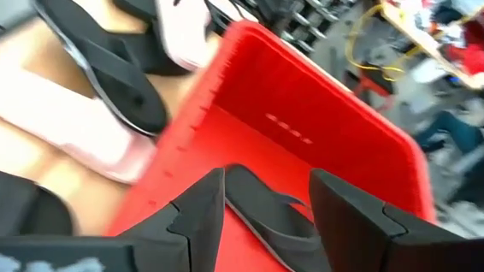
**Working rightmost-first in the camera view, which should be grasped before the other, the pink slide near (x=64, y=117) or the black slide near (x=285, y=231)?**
the black slide

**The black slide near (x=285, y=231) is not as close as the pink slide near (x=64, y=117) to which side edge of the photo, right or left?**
left

